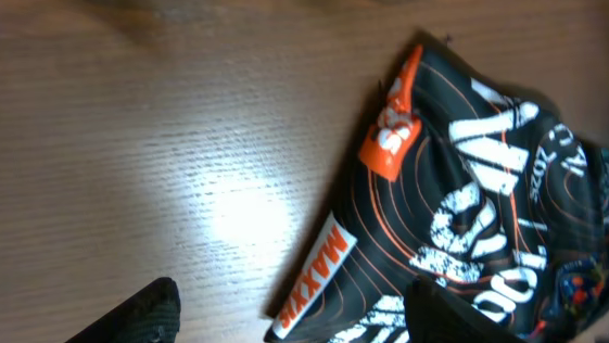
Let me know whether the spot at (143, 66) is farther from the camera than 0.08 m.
Yes.
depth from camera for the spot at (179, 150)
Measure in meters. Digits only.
0.160
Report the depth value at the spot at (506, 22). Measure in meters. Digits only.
0.173
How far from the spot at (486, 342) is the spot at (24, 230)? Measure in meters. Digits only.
0.189
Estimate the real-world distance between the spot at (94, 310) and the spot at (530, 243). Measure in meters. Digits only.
0.250
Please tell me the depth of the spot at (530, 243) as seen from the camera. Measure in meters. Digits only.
0.208
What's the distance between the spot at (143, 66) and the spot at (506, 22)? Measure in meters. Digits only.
0.170
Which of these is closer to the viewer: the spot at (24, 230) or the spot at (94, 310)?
spot at (24, 230)
